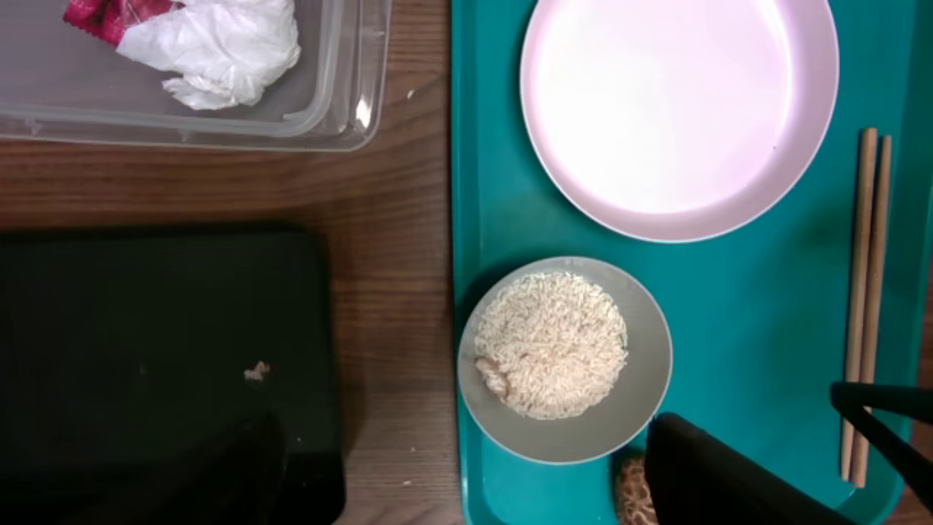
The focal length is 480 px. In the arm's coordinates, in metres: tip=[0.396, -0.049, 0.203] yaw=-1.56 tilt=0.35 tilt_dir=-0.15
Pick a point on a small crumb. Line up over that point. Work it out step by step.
Small crumb: pixel (257, 371)
Where the gripper would land: (447, 279)
Error right in the picture ≈ -0.121 m
Error up in the picture ≈ -0.058 m
Picture right, in the arm's axes = (cos(yaw), sin(yaw)) = (cos(-1.56), sin(-1.56)) = (0.011, -1.000)
Picture up, in the arm's axes = (-sin(yaw), cos(yaw)) = (1.000, 0.011)
Move = error right × picture right + error up × picture up = -0.121 × (0.011, -1.000) + (-0.058) × (1.000, 0.011) = (-0.059, 0.120) m
New position = tip + move = (0.396, -0.049) + (-0.059, 0.120) = (0.337, 0.071) m
Length of the move = √((-0.059)² + 0.120²) = 0.134 m
Lined up to begin with (within 0.02 m)? 0.134 ≥ 0.02, so no
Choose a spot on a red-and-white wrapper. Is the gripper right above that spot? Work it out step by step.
Red-and-white wrapper: pixel (204, 35)
Where the gripper would land: (447, 279)
Error right in the picture ≈ -0.122 m
Error up in the picture ≈ 0.129 m
Picture right, in the arm's axes = (cos(yaw), sin(yaw)) = (cos(-1.56), sin(-1.56)) = (0.011, -1.000)
Picture up, in the arm's axes = (-sin(yaw), cos(yaw)) = (1.000, 0.011)
Move = error right × picture right + error up × picture up = -0.122 × (0.011, -1.000) + 0.129 × (1.000, 0.011) = (0.128, 0.123) m
New position = tip + move = (0.396, -0.049) + (0.128, 0.123) = (0.524, 0.074) m
Length of the move = √(0.128² + 0.123²) = 0.178 m
Lined up (within 0.02 m)? 0.178 ≥ 0.02, so no
